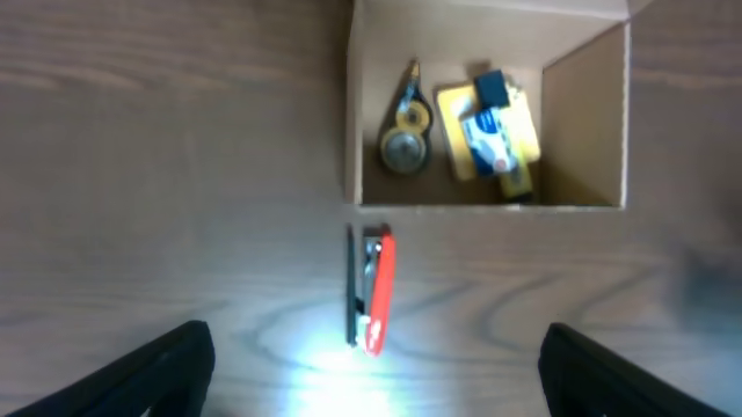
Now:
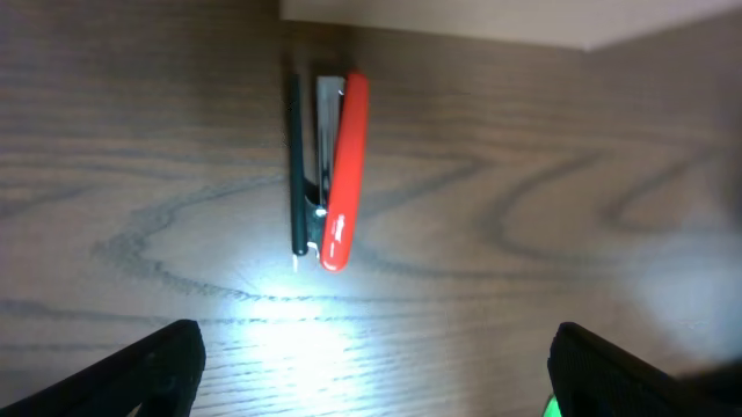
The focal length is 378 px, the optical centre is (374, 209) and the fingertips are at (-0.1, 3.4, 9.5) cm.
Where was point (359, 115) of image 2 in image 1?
[389, 260]
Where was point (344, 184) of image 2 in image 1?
[380, 304]
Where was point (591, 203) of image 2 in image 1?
[557, 308]
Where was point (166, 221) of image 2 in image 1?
[271, 322]
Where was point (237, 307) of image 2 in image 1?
[309, 377]
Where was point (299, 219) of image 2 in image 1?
[351, 323]
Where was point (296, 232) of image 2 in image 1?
[349, 330]
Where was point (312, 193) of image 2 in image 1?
[360, 307]
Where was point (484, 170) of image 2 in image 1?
[475, 288]
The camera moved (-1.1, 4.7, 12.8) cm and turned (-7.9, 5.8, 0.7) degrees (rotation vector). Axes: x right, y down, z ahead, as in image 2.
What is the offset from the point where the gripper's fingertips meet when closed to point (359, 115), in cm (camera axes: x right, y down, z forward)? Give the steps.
Match in image 1: (389, 260)
Lens distortion: small
Corrected for the turn = (389, 260) rotated by (7.9, -5.8, -0.7) degrees = (351, 208)
Parallax in y = 208 − 115 = 93 px
Pixels from centre = 208 − 209 = -1 px
Depth = (focal length × move down − pixels from centre × move ahead) ÷ parallax = (378 × 4.7 − (-1) × 12.8) ÷ 93 = (1776.6 − (-12.8)) ÷ 93 = 1789.4 ÷ 93 = 19.2 cm
Right of the camera = (x − centre x) × depth ÷ focal length = (359 − 374) × 19.2 ÷ 378 = -0.8 cm
Down from the camera = (y − centre y) × depth ÷ focal length = (115 − 209) × 19.2 ÷ 378 = -4.8 cm
Offset = (right, down, depth) − fingertips = (-0.8, -4.8, 19.2) − (-0.1, 3.4, 9.5) = (-0.7, -8.2, 9.7) cm
Is that point where the fingertips would close? no
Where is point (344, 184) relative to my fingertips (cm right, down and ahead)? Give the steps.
Match in image 1: (380, 304)
Lens distortion: small
Corrected for the turn = (380, 304) rotated by (7.9, -5.8, -0.7) degrees = (343, 250)
Parallax in y = 250 − 184 = 66 px
Pixels from centre = 250 − 209 = 41 px
Depth = (focal length × move down − pixels from centre × move ahead) ÷ parallax = (378 × 4.7 − 41 × 12.8) ÷ 66 = (1776.6 − 524.8) ÷ 66 = 1251.8 ÷ 66 = 19.0 cm
Right of the camera = (x − centre x) × depth ÷ focal length = (344 − 374) × 19.0 ÷ 378 = -1.5 cm
Down from the camera = (y − centre y) × depth ÷ focal length = (184 − 209) × 19.0 ÷ 378 = -1.3 cm
Offset = (right, down, depth) − fingertips = (-1.5, -1.3, 19.0) − (-0.1, 3.4, 9.5) = (-1.4, -4.7, 9.5) cm
Is that point where the fingertips would close? no
